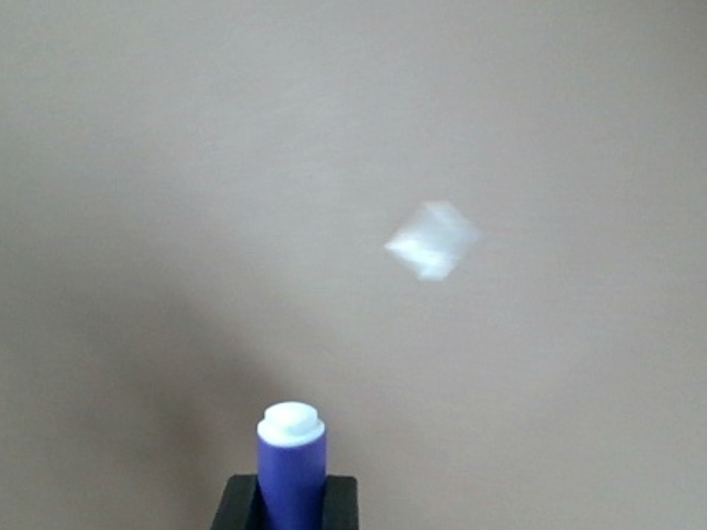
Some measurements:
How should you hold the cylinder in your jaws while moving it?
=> Firmly and upright, without squeezing hard
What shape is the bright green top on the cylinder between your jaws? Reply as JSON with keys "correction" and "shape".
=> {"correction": "the top is white, not green", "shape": "round and stepped"}
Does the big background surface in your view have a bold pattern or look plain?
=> Plain, with no bold pattern
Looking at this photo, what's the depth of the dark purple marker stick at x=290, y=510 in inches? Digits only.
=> 5.8
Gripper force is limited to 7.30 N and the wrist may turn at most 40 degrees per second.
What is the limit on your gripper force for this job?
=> My gripper force is limited to 7.30 N.
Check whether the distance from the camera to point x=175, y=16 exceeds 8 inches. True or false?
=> True.
